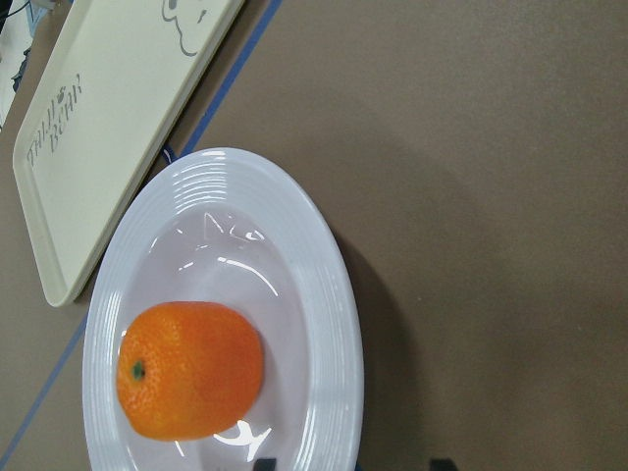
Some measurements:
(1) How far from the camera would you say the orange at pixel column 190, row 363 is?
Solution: Around 20.1cm.
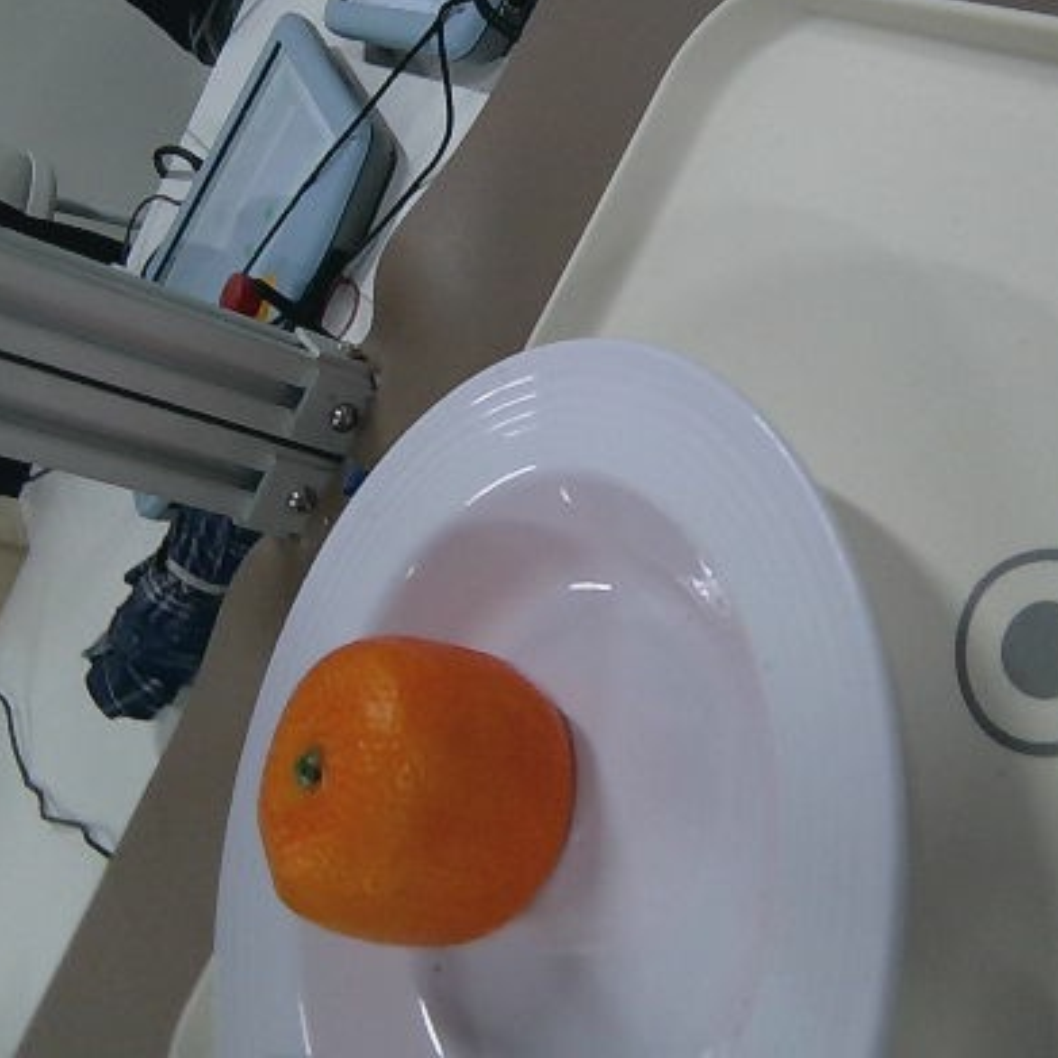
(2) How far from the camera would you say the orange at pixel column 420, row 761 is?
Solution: Around 27.2cm.
